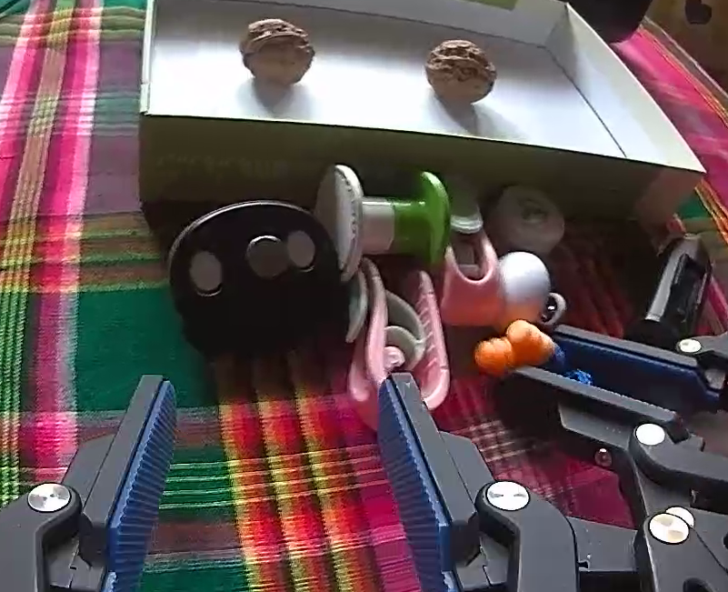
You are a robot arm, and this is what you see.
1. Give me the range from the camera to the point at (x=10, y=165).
0.157 m.
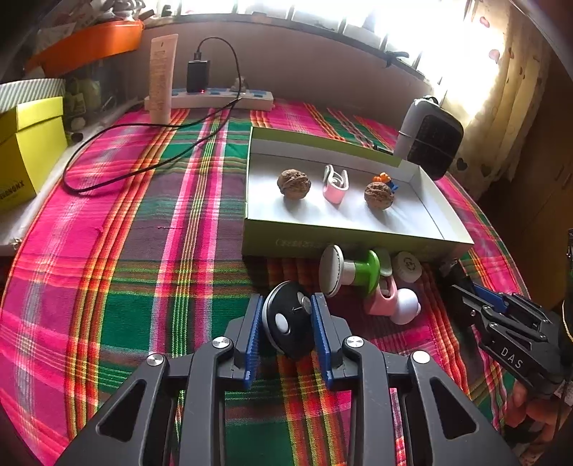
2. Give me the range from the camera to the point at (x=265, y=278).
0.145 m.
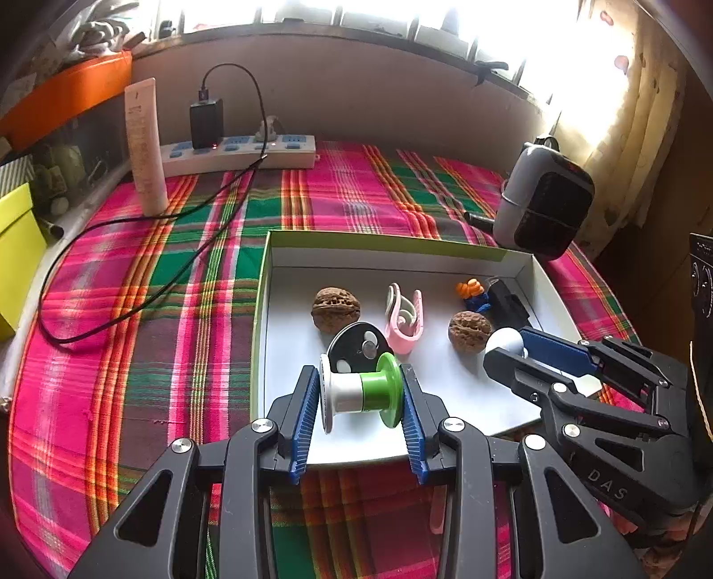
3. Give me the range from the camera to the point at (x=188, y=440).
0.065 m.
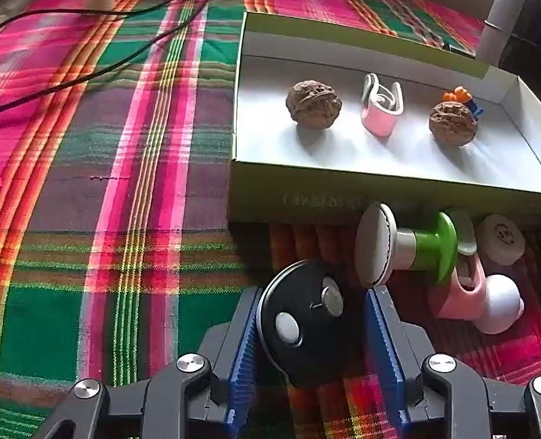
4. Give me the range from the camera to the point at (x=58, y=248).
0.131 m.
